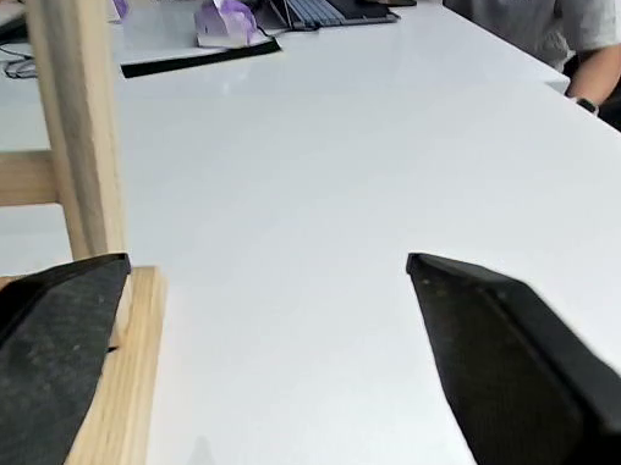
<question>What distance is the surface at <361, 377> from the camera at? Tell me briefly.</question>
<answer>Around 0.228m.</answer>
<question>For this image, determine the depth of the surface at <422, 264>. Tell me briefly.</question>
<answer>Somewhere near 0.097m.</answer>
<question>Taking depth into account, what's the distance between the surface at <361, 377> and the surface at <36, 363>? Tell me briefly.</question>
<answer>~0.197m</answer>
